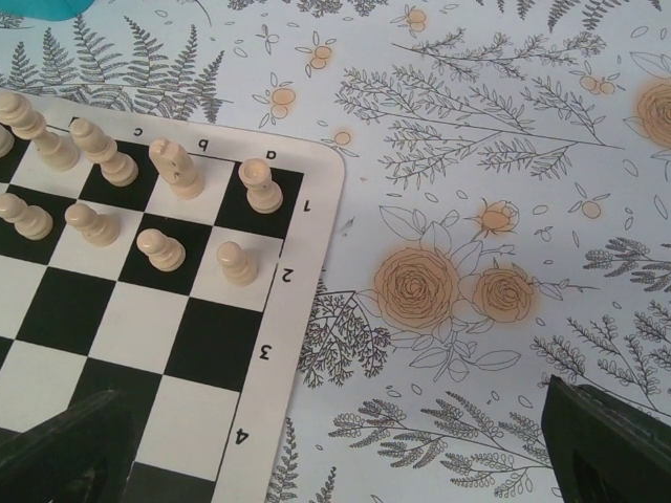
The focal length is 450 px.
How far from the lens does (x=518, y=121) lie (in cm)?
24.2

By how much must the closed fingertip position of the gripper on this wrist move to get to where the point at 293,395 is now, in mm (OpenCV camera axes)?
(-21, 29, 104)

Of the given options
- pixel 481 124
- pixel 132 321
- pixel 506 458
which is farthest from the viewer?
pixel 481 124

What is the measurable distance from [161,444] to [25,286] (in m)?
0.10

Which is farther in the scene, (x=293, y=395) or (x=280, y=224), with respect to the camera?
(x=280, y=224)

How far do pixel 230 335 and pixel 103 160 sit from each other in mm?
103

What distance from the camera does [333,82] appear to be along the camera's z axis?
9.99 inches

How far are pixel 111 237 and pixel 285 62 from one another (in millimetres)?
136

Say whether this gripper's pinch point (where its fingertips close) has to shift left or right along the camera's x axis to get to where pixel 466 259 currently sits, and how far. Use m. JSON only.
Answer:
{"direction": "right", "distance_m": 0.060}

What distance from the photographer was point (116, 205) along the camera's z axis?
0.23m

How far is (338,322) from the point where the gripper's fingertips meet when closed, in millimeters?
114

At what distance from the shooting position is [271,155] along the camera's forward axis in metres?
0.24

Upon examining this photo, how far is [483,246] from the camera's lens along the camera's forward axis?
0.22 meters

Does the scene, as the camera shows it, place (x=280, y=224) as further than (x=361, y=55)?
No

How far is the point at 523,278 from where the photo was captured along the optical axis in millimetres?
213

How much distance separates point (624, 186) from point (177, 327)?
0.762 feet

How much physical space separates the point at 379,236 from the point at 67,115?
0.18 metres

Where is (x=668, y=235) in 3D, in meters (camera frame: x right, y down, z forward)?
(0.164, -0.008, 0.218)

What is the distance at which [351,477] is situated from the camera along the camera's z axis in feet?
0.61

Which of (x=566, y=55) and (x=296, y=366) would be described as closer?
(x=296, y=366)

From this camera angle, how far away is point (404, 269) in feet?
0.71

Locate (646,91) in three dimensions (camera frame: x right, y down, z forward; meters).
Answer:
(0.172, -0.088, 0.246)

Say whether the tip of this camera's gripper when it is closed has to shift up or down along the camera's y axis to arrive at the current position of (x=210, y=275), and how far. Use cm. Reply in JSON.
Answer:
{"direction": "up", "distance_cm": 2.3}

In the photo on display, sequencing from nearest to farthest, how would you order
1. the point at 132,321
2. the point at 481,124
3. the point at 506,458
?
the point at 506,458 < the point at 132,321 < the point at 481,124

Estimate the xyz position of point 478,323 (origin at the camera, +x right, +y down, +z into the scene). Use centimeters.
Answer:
(6.6, 3.3, 20.7)

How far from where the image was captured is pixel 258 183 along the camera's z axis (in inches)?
7.91

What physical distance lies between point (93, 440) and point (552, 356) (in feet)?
0.61
